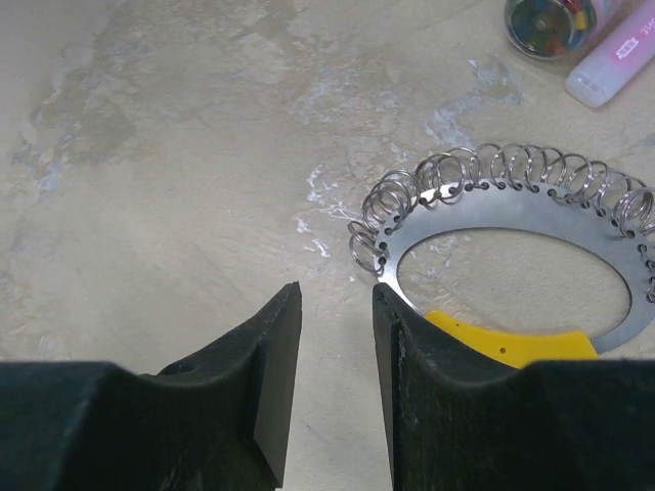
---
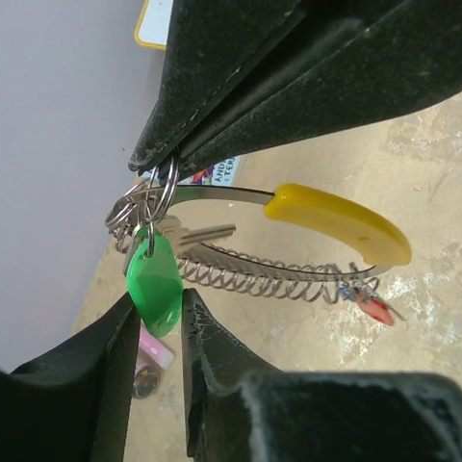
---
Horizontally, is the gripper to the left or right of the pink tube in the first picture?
left

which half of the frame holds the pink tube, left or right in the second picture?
left

